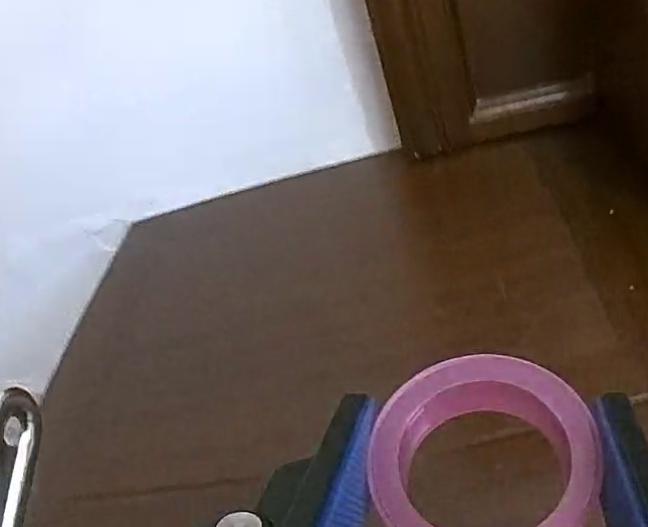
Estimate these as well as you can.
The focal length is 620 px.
In camera coordinates, pixel (38, 502) has a depth of 32.9 centimeters.
In camera coordinates, pixel (79, 188) has a depth of 59.2 centimeters.
In camera coordinates, pixel (75, 517) has a depth of 31.0 centimeters.
In camera coordinates, pixel (334, 47) has a depth of 49.8 centimeters.
In camera coordinates, pixel (277, 348) has a depth of 37.2 centimeters.
